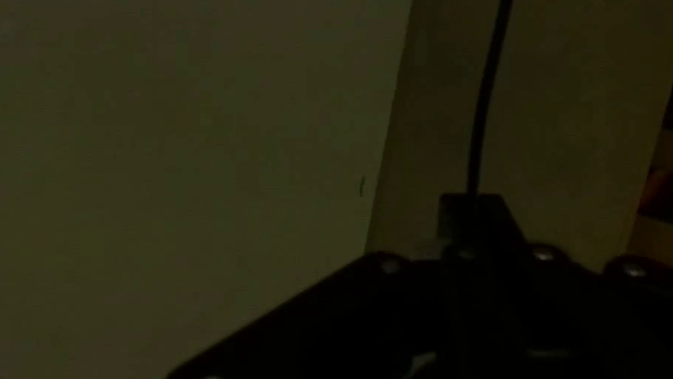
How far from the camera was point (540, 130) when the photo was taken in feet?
0.74

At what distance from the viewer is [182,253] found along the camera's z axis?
0.606ft

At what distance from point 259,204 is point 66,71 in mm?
70

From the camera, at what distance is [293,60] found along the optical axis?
0.590 ft

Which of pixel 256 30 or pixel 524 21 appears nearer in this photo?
pixel 256 30

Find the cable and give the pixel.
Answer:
(495,47)

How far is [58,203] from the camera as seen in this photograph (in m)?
0.17

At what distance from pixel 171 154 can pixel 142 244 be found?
1.18 inches

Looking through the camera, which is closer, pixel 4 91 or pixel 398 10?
pixel 4 91

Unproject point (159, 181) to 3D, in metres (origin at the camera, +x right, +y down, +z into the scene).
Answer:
(-0.055, -0.003, 0.176)

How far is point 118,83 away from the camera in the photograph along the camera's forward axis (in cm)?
16.4

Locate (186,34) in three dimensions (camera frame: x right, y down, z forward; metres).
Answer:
(-0.044, -0.046, 0.166)

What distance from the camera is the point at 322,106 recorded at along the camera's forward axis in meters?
0.19

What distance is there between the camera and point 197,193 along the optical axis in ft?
0.59

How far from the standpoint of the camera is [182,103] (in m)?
0.17

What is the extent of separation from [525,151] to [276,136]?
0.353 feet

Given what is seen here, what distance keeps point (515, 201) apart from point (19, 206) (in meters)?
0.18

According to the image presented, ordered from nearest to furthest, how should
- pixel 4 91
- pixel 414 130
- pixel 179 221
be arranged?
pixel 4 91, pixel 179 221, pixel 414 130
